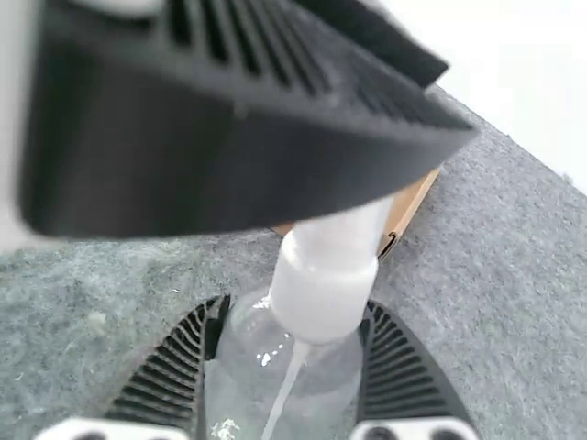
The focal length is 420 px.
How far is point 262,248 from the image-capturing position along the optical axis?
8.89 inches

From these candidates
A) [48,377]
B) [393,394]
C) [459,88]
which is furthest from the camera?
[459,88]

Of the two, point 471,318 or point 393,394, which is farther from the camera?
point 471,318

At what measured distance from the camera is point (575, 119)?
0.38 metres

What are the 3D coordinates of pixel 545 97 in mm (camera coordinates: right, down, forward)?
(243, -115, 396)

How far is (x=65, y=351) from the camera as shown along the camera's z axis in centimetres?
18.5

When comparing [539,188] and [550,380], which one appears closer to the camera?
[550,380]

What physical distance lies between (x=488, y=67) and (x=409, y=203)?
279mm

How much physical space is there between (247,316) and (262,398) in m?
0.02

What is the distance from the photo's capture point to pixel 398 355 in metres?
0.10

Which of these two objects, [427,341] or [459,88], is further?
[459,88]

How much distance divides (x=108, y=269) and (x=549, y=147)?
1.325 feet

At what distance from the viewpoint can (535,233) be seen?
304 mm

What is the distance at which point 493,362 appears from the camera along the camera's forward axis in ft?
0.75

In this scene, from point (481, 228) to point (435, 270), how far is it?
62 mm

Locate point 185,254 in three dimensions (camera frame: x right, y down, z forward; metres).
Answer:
(-0.053, 0.018, 0.212)

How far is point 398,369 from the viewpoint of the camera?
0.09 meters

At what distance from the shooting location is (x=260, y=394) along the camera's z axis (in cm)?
11.5

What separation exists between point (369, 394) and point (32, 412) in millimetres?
152

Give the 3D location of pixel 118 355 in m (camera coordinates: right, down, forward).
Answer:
(-0.074, 0.059, 0.180)

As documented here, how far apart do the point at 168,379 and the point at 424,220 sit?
0.725 feet

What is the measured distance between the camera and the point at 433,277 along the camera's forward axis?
0.25 metres

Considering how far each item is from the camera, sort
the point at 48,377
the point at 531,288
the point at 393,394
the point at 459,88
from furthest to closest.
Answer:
the point at 459,88 > the point at 531,288 > the point at 48,377 > the point at 393,394
